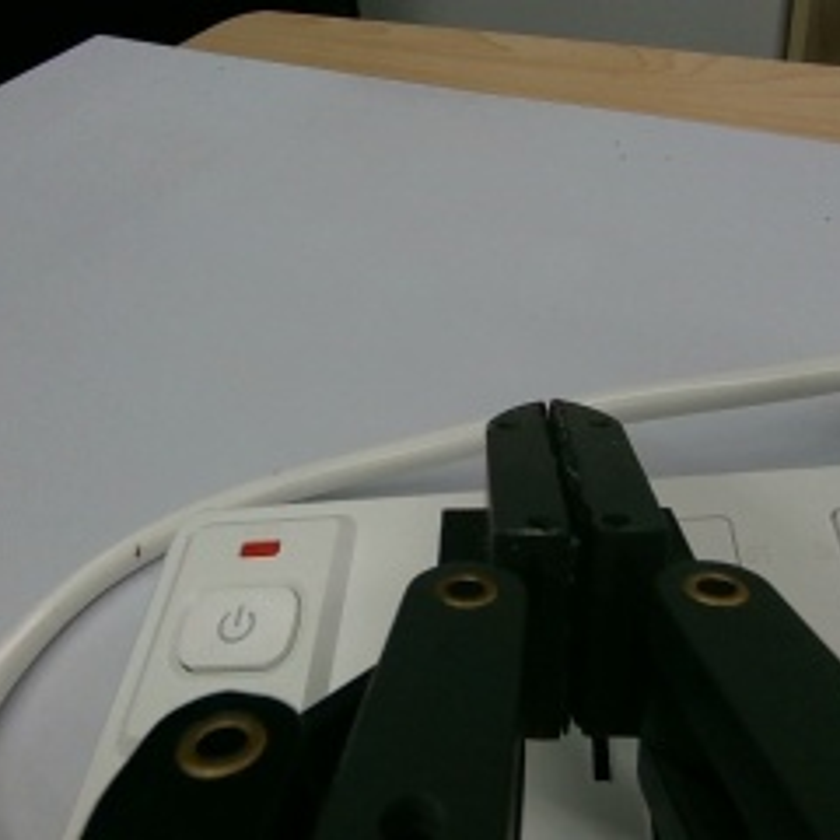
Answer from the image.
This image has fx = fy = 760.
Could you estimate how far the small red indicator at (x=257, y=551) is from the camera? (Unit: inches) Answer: About 4.8 inches.
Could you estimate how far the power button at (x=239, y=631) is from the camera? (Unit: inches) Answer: About 4.4 inches.
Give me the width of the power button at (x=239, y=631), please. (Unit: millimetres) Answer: Somewhere near 13 millimetres.
